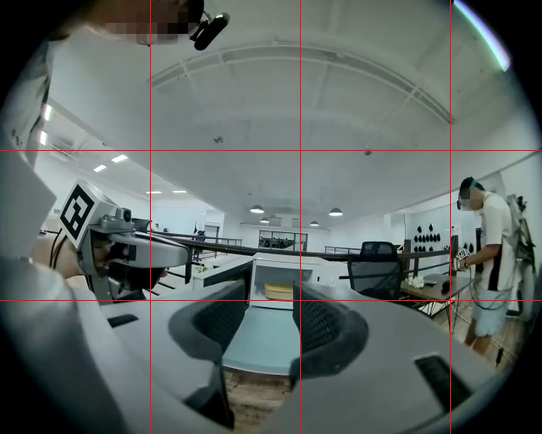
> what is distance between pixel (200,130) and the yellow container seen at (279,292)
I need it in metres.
3.31m
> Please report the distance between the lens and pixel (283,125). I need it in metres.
2.46m
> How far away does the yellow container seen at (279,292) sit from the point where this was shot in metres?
0.56m
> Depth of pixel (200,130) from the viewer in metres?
2.32m
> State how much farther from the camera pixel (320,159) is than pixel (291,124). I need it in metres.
0.86m
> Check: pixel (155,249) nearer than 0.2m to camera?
yes
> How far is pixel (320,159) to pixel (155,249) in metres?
3.91m
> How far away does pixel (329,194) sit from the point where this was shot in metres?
4.93m
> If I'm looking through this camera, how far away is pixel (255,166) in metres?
3.89m
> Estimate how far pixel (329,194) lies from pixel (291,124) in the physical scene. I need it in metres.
3.37m
